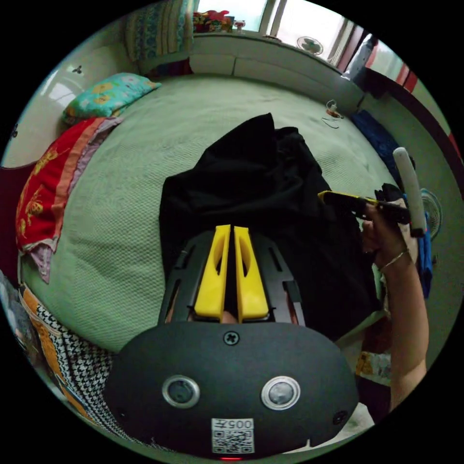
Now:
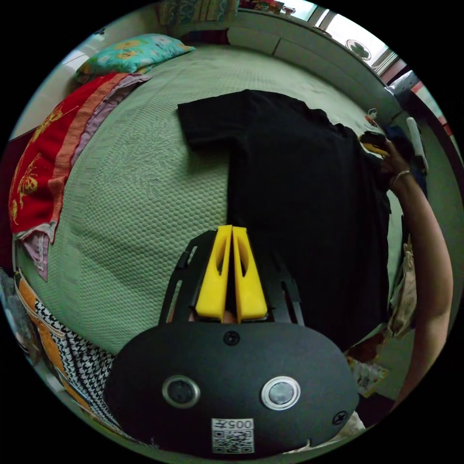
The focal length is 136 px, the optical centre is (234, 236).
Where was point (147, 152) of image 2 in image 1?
[118, 181]
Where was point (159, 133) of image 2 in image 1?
[126, 166]
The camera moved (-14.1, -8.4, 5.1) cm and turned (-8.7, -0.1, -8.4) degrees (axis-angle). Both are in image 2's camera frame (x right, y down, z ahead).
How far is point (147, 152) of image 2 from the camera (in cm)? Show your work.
In image 1: (118, 181)
Lens distortion: too large to triangulate
Depth: about 23.0 cm
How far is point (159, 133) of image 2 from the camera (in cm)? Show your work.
In image 1: (126, 166)
Lens distortion: too large to triangulate
Depth: about 24.0 cm
